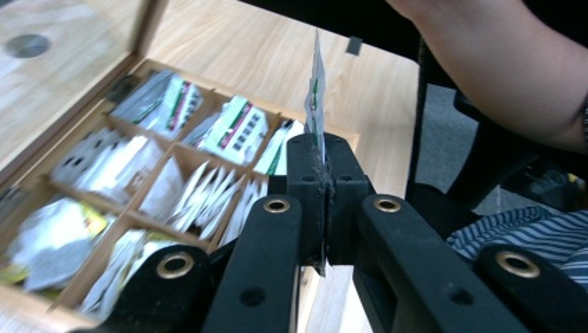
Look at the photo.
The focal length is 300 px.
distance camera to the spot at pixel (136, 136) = 26 cm.
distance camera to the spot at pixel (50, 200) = 23 cm.
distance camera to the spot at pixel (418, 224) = 7 cm.
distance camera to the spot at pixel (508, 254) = 6 cm.
